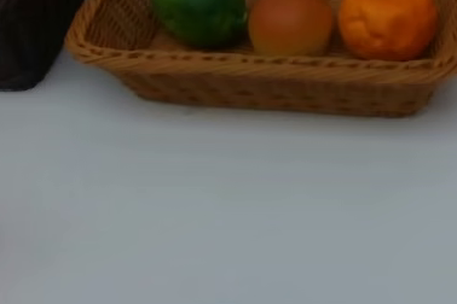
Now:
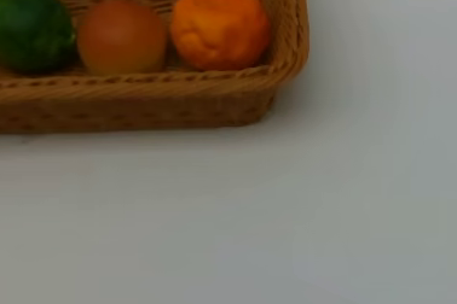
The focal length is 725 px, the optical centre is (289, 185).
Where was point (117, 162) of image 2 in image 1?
[272, 141]
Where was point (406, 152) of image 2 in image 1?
out of view
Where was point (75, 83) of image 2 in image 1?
[244, 61]
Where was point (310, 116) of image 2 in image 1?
out of view
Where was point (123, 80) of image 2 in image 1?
[289, 62]
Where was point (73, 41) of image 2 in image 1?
[244, 20]
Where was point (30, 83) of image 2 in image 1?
[203, 57]
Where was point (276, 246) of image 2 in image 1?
[420, 243]
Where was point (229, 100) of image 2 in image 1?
[388, 91]
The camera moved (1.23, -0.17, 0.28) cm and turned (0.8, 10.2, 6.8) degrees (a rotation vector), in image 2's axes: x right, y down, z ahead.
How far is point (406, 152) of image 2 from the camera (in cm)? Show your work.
In image 1: out of view, so can't triangulate
Depth by eye ~ 52.5 cm
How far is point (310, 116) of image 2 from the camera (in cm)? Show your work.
In image 1: out of view, so can't triangulate
Depth by eye ~ 55.7 cm
